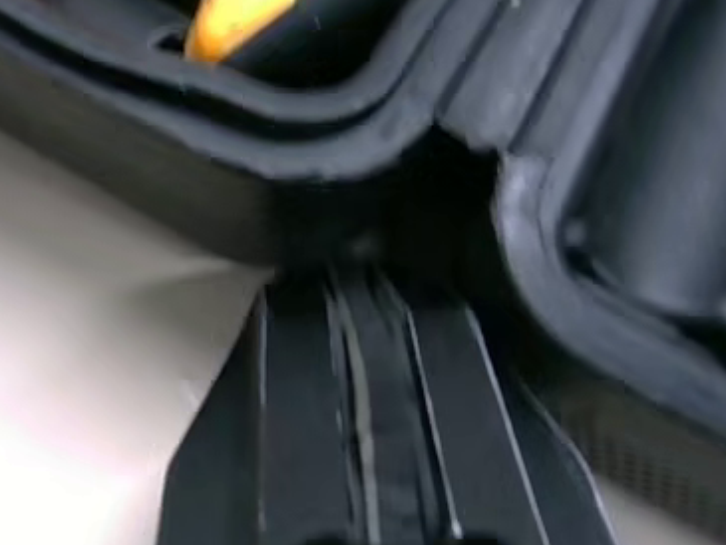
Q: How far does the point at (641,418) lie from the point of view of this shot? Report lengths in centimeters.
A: about 6.9 centimetres
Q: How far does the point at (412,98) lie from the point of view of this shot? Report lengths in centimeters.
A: about 7.5 centimetres
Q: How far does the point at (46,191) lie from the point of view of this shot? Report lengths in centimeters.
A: about 10.1 centimetres
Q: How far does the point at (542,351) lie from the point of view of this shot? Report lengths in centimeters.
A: about 7.0 centimetres
